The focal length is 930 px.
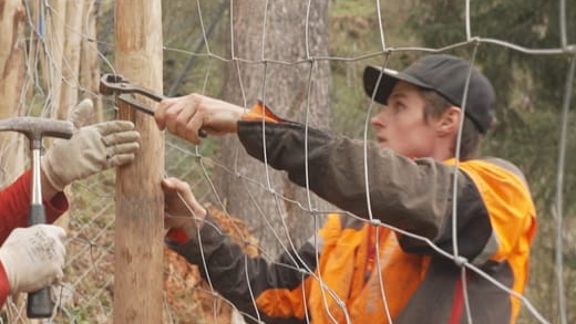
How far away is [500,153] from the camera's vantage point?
27.3 ft

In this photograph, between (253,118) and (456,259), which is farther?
(253,118)

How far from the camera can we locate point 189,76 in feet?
32.4

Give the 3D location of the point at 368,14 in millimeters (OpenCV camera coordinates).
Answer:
(1297, -2398, 15392)

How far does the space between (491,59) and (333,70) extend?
3642 mm

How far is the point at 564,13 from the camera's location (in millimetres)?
1436

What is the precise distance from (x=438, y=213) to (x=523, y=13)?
20.2 ft

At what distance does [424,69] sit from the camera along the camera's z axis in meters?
2.75

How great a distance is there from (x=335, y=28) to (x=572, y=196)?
24.4 ft

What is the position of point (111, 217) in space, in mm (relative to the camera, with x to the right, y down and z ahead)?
(-1174, 368, 6104)

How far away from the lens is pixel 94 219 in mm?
5464

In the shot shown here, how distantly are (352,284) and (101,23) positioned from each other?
6037 mm

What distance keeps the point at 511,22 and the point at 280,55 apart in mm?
2813

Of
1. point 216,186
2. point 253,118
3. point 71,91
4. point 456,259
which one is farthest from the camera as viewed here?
point 216,186

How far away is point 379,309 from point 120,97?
0.89 m

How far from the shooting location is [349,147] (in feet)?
7.26

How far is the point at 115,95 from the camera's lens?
2.48 m

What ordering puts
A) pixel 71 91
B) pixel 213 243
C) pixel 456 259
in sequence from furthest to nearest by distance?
pixel 71 91
pixel 213 243
pixel 456 259

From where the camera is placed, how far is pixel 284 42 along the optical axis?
6.04m

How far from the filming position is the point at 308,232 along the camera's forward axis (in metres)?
6.47

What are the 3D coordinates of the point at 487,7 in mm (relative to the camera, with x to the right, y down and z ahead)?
(1724, -1342, 8274)

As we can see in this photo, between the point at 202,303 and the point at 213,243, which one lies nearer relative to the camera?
the point at 213,243

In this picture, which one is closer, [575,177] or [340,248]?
[340,248]
